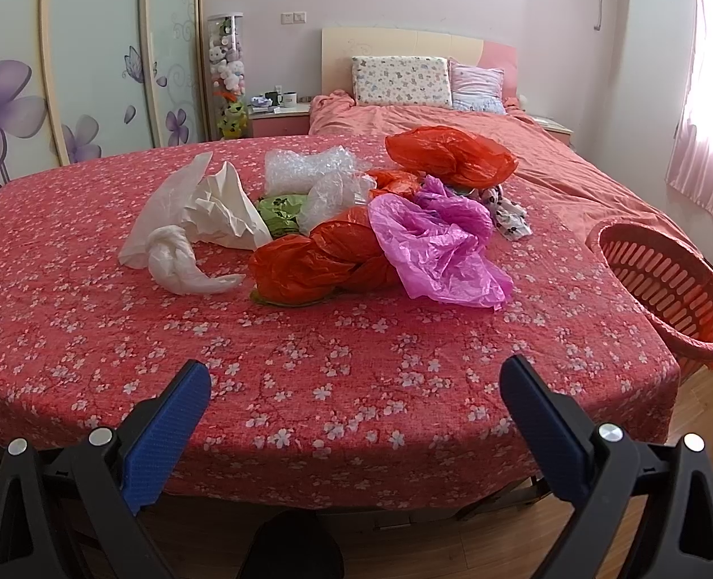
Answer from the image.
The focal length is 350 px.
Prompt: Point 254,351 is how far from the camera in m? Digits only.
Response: 0.22

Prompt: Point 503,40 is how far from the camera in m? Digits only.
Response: 2.02

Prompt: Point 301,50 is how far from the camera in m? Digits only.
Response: 2.02

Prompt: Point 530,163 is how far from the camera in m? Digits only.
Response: 1.35

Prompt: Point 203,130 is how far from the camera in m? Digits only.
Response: 2.21

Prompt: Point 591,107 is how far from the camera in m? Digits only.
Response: 2.37

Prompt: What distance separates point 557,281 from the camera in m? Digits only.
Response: 0.28

